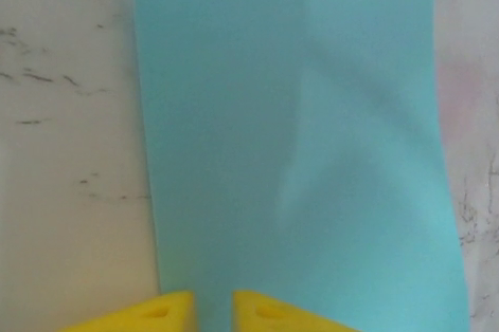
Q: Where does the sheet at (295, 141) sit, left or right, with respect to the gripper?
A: Right
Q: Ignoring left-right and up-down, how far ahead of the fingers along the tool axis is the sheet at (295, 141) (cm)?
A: Around 2.5 cm
